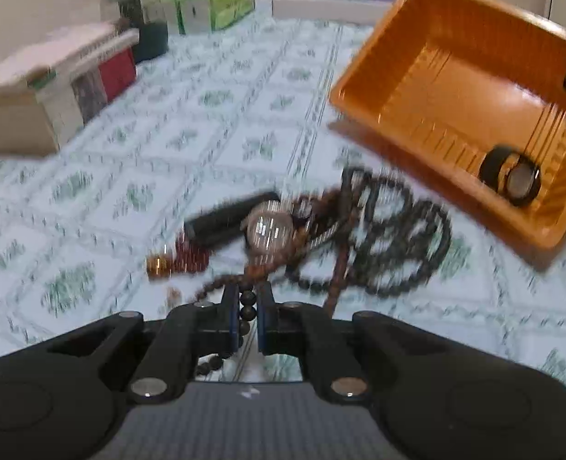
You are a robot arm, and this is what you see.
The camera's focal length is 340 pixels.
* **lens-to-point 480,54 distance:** 311 millimeters.
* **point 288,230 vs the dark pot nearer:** Point 288,230.
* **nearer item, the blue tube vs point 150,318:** Not in frame.
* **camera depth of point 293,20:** 647 millimeters.
